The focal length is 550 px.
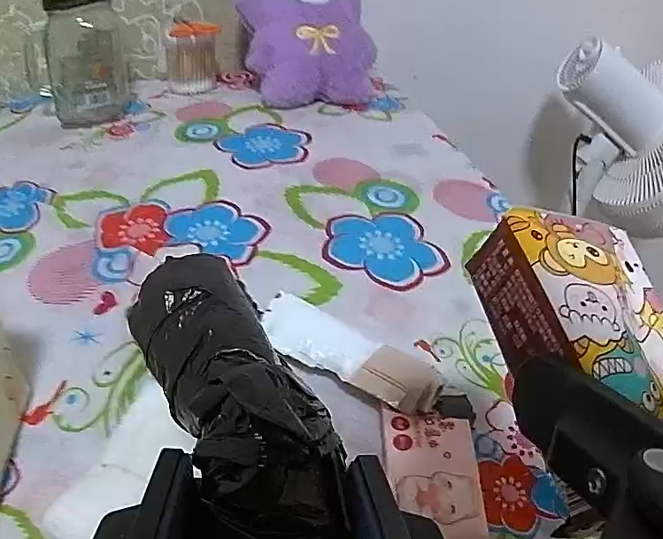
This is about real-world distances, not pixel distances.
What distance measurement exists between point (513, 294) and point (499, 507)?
5.23 inches

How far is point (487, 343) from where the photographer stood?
288mm

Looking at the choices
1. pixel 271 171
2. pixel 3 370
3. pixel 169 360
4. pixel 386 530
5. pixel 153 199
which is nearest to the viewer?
pixel 386 530

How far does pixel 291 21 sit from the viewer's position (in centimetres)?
51.6

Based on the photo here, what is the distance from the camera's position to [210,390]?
0.361ft

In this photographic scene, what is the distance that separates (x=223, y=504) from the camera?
98mm

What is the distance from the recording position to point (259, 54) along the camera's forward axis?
53.4cm

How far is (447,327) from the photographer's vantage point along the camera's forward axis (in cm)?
29.6

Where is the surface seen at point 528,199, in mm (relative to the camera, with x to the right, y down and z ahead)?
(342, -125, 901)

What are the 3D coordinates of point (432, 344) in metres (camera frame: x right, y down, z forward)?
(0.054, 0.039, 0.285)

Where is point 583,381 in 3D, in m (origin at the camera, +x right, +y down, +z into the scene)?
(0.048, 0.020, 0.094)

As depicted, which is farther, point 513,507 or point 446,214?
point 446,214

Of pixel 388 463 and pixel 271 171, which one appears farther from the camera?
pixel 271 171

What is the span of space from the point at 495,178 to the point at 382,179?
494mm

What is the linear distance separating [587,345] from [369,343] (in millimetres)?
162

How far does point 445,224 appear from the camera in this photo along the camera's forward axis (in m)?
0.382

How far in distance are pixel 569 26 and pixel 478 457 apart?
0.735 meters

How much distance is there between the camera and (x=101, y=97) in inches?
19.17

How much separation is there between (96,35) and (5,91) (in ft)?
0.710

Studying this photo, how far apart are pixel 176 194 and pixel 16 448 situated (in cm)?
23.2

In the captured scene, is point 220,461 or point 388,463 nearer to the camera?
point 220,461

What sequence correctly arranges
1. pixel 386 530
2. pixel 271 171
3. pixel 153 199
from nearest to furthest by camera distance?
pixel 386 530 < pixel 153 199 < pixel 271 171

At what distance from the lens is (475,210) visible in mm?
402
